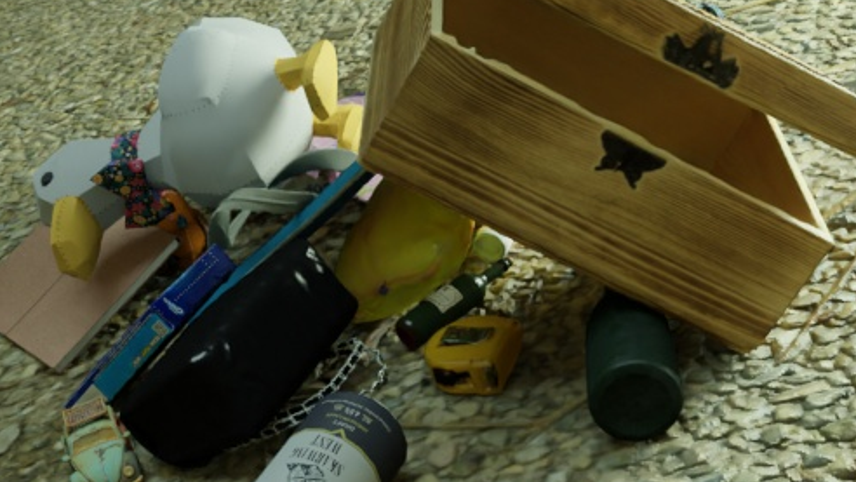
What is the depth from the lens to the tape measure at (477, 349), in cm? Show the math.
Opposite edges: (420, 350), (521, 350)
Actual span parallel to the image plane ≈ 6.6 cm
Span in pixels = 521 - 420 = 101 px
Focal length ≈ 1600 px
Depth = focal length × actual span / span in pixels = 1600 × 6.6 / 101 = 104.6 cm
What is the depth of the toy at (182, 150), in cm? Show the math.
Opposite edges: (47, 227), (336, 54)
Actual span parallel to the image plane ≈ 26.6 cm
Span in pixels = √((336 - 47)² + (227 - 54)²) = 337 px
Depth = focal length × actual span / span in pixels = 1600 × 26.6 / 337 = 126.3 cm
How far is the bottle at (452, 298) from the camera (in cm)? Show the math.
Opposite edges: (399, 339), (510, 261)
Actual span parallel to the image plane ≈ 9.6 cm
Span in pixels = √((510 - 399)² + (339 - 261)²) = 136 px
Depth = focal length × actual span / span in pixels = 1600 × 9.6 / 136 = 112.9 cm
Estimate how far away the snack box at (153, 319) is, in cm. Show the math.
Opposite edges: (223, 250), (71, 407)
Actual span parallel to the image plane ≈ 15.4 cm
Span in pixels = √((223 - 71)² + (407 - 250)²) = 219 px
Depth = focal length × actual span / span in pixels = 1600 × 15.4 / 219 = 112.5 cm
